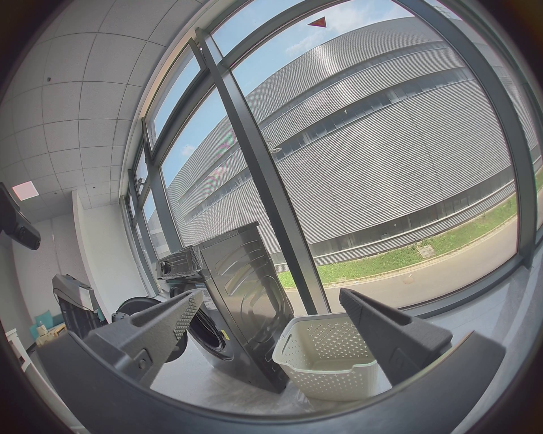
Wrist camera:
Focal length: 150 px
Straight-line distance, the surface at (168, 184) to the surface at (393, 126)?
a. 212.8 cm
b. 143.7 cm
c. 315.3 cm
a. 212.8 cm
Straight-line distance, the surface at (400, 217) to the surface at (271, 194)?
a. 15.8 cm
b. 39.7 cm
c. 63.0 cm
d. 25.0 cm
c. 63.0 cm
Straight-line distance, the surface at (233, 247) to the surface at (359, 231)?
a. 130.7 cm
b. 626.4 cm
c. 59.7 cm
d. 286.2 cm
c. 59.7 cm
When you look at this picture and think about how far things are from the camera, which would you say is nearer, the surface at (271, 194) or the surface at (233, 247)?
a. the surface at (233, 247)
b. the surface at (271, 194)
a. the surface at (233, 247)
Now determine: the surface at (186, 148) or the surface at (400, 217), which is farther from the camera?
a. the surface at (400, 217)
b. the surface at (186, 148)
b. the surface at (186, 148)
